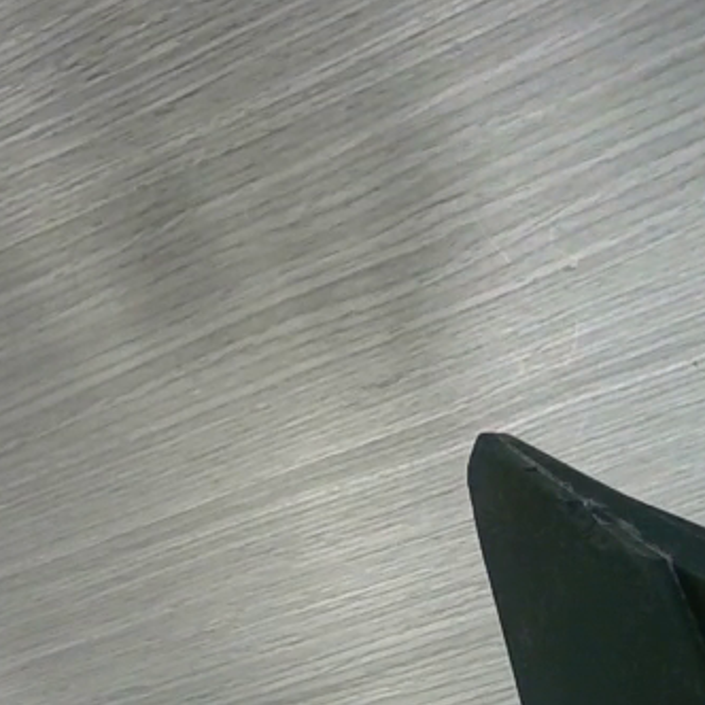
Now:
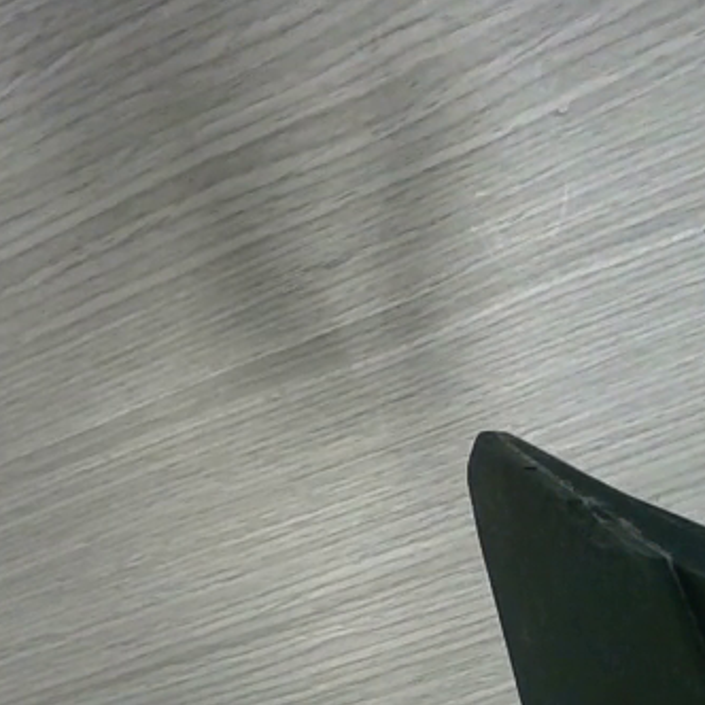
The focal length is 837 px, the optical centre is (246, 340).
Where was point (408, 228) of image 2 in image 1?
[447, 356]
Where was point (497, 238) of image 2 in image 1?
[520, 366]
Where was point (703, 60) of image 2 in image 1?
[687, 229]
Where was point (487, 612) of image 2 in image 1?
[514, 680]
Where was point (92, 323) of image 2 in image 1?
[186, 426]
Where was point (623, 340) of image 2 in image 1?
[627, 451]
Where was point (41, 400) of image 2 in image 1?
[141, 487]
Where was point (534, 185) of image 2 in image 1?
[550, 324]
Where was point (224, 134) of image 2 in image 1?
[298, 280]
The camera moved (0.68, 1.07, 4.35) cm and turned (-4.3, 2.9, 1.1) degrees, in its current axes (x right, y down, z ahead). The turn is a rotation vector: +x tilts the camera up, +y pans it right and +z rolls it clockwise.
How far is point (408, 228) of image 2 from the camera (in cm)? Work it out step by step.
In image 1: (447, 356)
Lens distortion: small
With the camera's turn undone = (447, 356) rotated by (4.3, -2.9, -1.1) degrees = (403, 290)
Disparity in y = 290 - 228 = 62 px
Pixels from centre = 290 - 340 = -50 px
Depth = (focal length × move down - pixels from centre × move ahead) / disparity = (837 × 1.07 - (-50) × 4.35) / 62 = (895.59 - (-217.5)) / 62 = 1113.09 / 62 = 18.0 cm
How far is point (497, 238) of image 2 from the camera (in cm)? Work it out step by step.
In image 1: (520, 366)
Lens distortion: small
With the camera's turn undone = (520, 366) rotated by (4.3, -2.9, -1.1) degrees = (474, 298)
Disparity in y = 298 - 238 = 60 px
Pixels from centre = 298 - 340 = -42 px
Depth = (focal length × move down - pixels from centre × move ahead) / disparity = (837 × 1.07 - (-42) × 4.35) / 60 = (895.59 - (-182.7)) / 60 = 1078.29 / 60 = 18.0 cm
